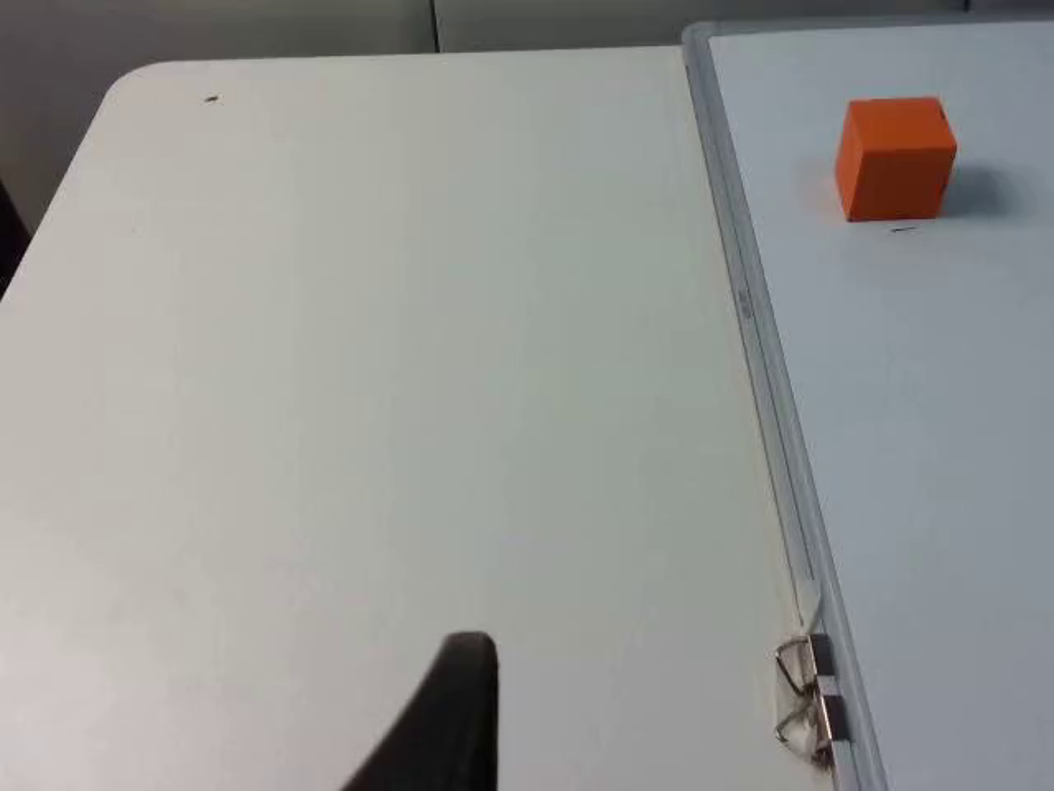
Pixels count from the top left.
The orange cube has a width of 0.064 meters.
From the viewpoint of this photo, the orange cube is 0.545 meters away.
